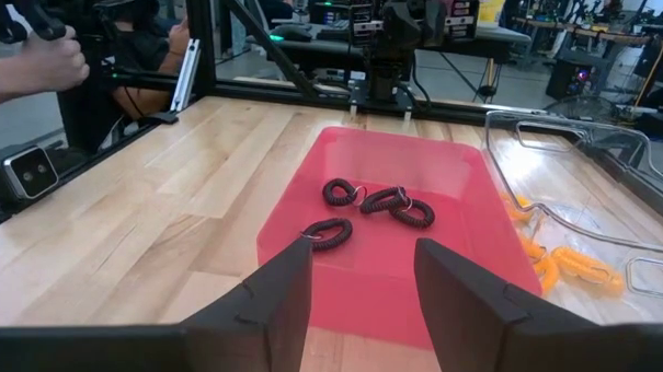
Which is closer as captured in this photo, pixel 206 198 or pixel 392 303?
pixel 392 303

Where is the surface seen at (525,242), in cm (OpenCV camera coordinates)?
(18.7, 5.4, 33.8)

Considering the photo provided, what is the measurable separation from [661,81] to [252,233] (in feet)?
15.280

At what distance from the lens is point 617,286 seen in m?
0.313

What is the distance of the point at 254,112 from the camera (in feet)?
2.201

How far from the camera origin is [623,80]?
3.558 meters

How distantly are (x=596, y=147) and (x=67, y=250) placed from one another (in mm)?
752

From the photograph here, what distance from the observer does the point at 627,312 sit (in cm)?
30.1

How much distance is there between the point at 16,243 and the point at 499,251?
421 mm

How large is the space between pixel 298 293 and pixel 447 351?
38 millimetres

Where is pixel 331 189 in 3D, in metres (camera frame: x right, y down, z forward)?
(0.000, 0.005, 0.415)

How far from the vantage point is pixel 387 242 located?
1.175 ft

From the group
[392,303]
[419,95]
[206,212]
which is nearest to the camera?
[392,303]

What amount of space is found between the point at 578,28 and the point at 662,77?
0.946 metres

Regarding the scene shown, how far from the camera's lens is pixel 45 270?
294 millimetres

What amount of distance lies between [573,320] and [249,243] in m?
0.311

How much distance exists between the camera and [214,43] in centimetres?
70.6

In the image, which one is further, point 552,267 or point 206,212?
point 206,212

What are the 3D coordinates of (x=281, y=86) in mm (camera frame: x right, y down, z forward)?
(-108, -213, 766)

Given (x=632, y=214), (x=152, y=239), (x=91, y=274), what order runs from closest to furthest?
(x=91, y=274) → (x=152, y=239) → (x=632, y=214)

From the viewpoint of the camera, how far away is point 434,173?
0.441 metres

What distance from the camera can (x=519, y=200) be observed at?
0.449 meters

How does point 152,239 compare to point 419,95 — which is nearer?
point 152,239
